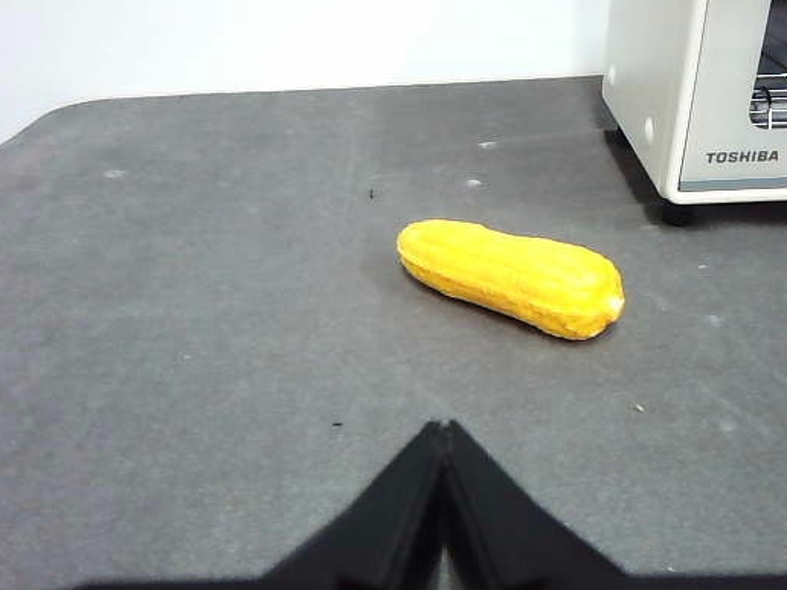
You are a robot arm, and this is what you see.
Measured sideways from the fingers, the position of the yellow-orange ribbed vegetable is 6 centimeters right.
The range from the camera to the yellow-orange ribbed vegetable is 33 centimeters.
